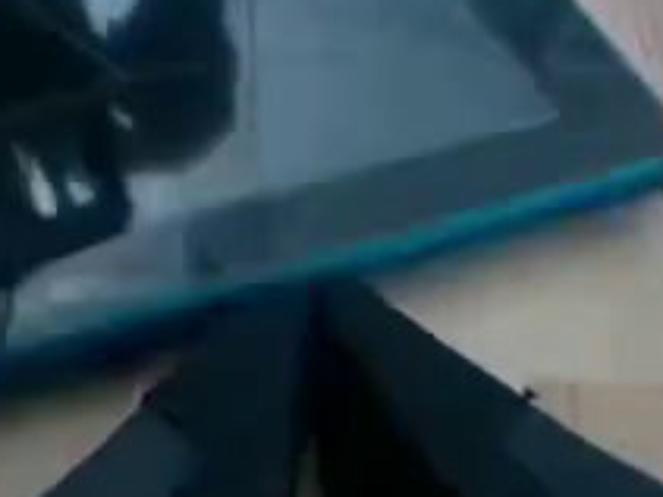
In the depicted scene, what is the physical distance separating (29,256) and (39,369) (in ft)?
0.038

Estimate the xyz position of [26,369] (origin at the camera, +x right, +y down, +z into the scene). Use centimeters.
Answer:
(-2.9, 1.2, 9.6)

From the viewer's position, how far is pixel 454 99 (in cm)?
12.7

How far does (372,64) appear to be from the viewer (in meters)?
0.126

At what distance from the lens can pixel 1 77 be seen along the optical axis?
0.365 ft

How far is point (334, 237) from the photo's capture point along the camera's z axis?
111mm

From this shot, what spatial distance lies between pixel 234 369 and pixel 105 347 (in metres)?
0.023

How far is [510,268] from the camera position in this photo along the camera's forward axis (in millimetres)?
127

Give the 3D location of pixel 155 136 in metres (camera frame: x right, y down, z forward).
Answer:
(-0.020, -0.013, 0.112)

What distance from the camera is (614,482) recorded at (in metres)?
0.068

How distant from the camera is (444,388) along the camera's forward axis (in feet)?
0.263

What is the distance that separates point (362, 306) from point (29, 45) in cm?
5.1

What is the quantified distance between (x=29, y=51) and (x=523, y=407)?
70 millimetres

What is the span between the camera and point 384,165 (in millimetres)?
118

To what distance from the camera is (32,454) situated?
0.099 meters

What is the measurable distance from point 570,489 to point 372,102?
2.58 inches

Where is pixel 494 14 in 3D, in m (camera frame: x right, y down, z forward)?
(0.021, -0.031, 0.137)
